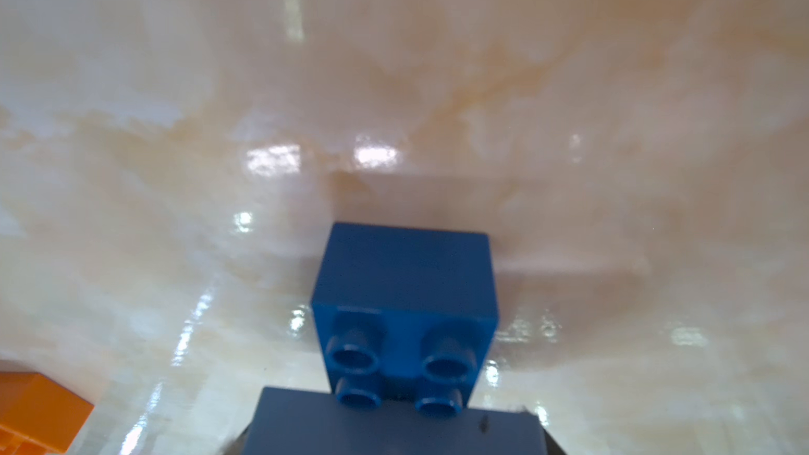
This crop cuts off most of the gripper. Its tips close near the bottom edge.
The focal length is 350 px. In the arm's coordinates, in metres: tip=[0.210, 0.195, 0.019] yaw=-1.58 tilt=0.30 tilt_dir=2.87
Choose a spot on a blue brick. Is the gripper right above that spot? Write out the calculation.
Blue brick: pixel (432, 267)
Where the gripper would land: (393, 379)
Offset right in the image ~ 0.006 m
Offset up in the image ~ 0.058 m
Image right, in the arm's axes = (cos(yaw), sin(yaw)) = (cos(-1.58), sin(-1.58)) = (-0.009, -1.000)
Image up, in the arm's axes = (-sin(yaw), cos(yaw)) = (1.000, -0.009)
Move = offset right * image right + offset up * image up = 0.006 * (-0.009, -1.000) + 0.058 * (1.000, -0.009) = (0.058, -0.007) m
New position = tip + move = (0.210, 0.195) + (0.058, -0.007) = (0.268, 0.188) m
Length of the move = sqrt(0.058**2 + (-0.007)**2) = 0.058 m
Lined up (within 0.02 m)? 0.058 >= 0.02, so no
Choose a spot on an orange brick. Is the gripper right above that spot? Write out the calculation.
Orange brick: pixel (1, 417)
Where the gripper would land: (393, 379)
Offset right in the image ~ -0.133 m
Offset up in the image ~ -0.021 m
Image right, in the arm's axes = (cos(yaw), sin(yaw)) = (cos(-1.58), sin(-1.58)) = (-0.009, -1.000)
Image up, in the arm's axes = (-sin(yaw), cos(yaw)) = (1.000, -0.009)
Move = offset right * image right + offset up * image up = -0.133 * (-0.009, -1.000) + (-0.021) * (1.000, -0.009) = (-0.020, 0.133) m
New position = tip + move = (0.210, 0.195) + (-0.020, 0.133) = (0.190, 0.328) m
Length of the move = sqrt((-0.020)**2 + 0.133**2) = 0.134 m
Lined up (within 0.02 m)? 0.134 >= 0.02, so no
